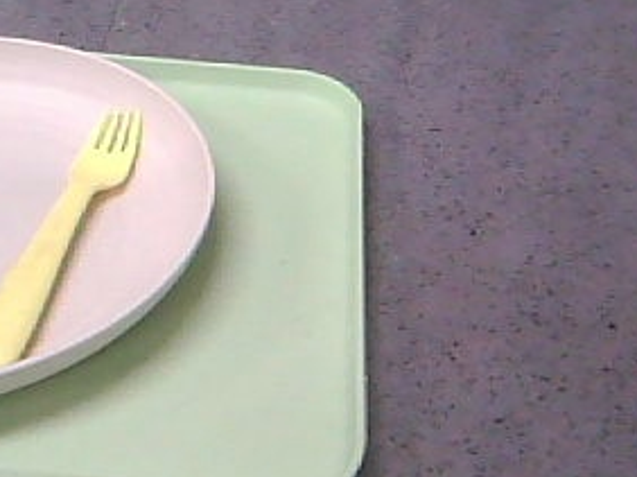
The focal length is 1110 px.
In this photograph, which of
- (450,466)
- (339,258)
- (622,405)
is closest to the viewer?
(450,466)

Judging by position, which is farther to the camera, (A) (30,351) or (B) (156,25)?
(B) (156,25)

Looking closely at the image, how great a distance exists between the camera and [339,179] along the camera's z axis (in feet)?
1.644

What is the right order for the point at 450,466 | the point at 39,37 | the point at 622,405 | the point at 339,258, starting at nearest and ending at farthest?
the point at 450,466, the point at 622,405, the point at 339,258, the point at 39,37

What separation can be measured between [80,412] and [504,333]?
0.532 feet

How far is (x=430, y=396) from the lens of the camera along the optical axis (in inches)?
16.10

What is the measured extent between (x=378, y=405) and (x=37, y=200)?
173mm

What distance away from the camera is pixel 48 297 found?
1.387ft

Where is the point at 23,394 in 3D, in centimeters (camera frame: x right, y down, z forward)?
(-10.2, 5.3, 39.2)

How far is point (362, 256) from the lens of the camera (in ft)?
1.482

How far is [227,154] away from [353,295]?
0.360ft

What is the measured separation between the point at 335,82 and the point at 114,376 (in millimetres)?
207

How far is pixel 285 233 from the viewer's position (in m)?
0.469

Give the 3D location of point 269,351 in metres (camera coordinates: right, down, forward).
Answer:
(-0.018, 0.041, 0.416)

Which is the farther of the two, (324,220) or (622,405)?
(324,220)

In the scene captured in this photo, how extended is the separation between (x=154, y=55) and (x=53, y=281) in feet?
0.629

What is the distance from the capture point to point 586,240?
48.4 cm

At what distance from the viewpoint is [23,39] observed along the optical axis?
529 mm

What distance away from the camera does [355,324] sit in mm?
422

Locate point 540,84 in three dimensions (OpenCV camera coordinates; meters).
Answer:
(0.117, -0.080, 0.584)

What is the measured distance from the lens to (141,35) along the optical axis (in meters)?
0.597

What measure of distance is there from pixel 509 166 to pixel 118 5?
24.5 centimetres
